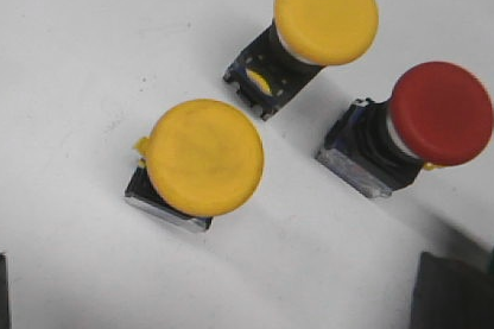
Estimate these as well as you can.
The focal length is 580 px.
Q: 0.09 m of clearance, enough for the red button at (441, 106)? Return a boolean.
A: True
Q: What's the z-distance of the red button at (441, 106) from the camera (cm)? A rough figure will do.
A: 20 cm.
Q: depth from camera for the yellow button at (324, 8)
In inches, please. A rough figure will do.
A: 8 in.
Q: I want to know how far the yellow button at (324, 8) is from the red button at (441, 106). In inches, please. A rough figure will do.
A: 2 in.
